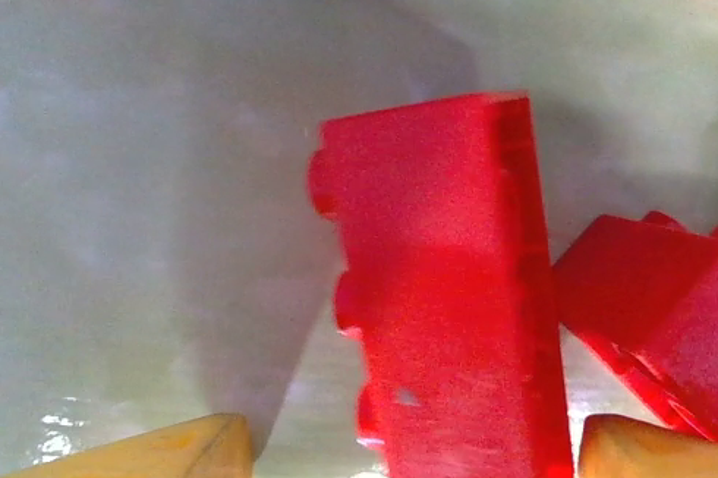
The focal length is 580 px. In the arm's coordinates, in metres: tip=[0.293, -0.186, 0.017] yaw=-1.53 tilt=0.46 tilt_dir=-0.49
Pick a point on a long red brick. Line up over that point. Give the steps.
Long red brick: pixel (444, 345)
Spot straight below the gripper: (413, 406)
Gap right in the image ≈ -0.002 m
Gap up in the image ≈ 0.017 m
Image right, in the arm's axes = (cos(yaw), sin(yaw)) = (cos(-1.53), sin(-1.53)) = (0.041, -0.999)
Image up, in the arm's axes = (-sin(yaw), cos(yaw)) = (0.999, 0.041)
Move = gap right × image right + gap up × image up = -0.002 × (0.041, -0.999) + 0.017 × (0.999, 0.041) = (0.017, 0.003) m
Target = tip + move = (0.293, -0.186) + (0.017, 0.003) = (0.310, -0.183) m
Length of the move = √(0.017² + 0.003²) = 0.017 m
Lined up to begin with (within 0.02 m)? 0.017 < 0.02, so yes
